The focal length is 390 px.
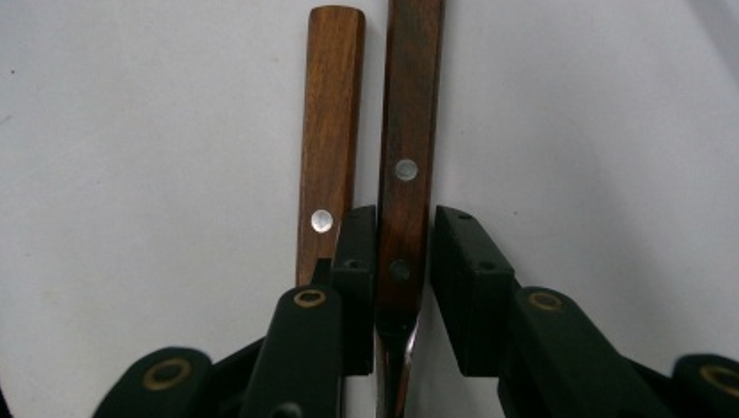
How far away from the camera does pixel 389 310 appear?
89mm

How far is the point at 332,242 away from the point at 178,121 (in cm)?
6.5

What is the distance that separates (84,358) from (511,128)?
0.465 feet

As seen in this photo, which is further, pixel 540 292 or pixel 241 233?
pixel 241 233

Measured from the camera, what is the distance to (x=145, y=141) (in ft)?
0.38

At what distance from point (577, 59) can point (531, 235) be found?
0.05m

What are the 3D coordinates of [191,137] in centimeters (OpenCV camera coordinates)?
(-5.4, -2.2, 11.6)

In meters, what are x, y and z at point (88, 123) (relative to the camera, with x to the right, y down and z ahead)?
(-0.087, -0.027, 0.118)

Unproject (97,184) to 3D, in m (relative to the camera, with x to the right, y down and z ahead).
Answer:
(-0.083, -0.008, 0.117)

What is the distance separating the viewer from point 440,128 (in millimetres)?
111

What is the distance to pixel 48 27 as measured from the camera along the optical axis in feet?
0.40

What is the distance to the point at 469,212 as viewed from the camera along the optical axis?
0.11 m

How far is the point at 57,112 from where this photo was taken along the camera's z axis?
0.391 ft

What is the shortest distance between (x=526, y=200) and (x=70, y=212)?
0.14 meters

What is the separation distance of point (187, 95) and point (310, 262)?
69 millimetres

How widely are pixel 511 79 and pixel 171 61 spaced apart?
0.10m

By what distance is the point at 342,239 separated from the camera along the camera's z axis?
3.19 inches

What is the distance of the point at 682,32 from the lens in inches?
4.28

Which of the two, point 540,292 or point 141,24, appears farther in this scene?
point 141,24

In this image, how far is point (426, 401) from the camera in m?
0.10
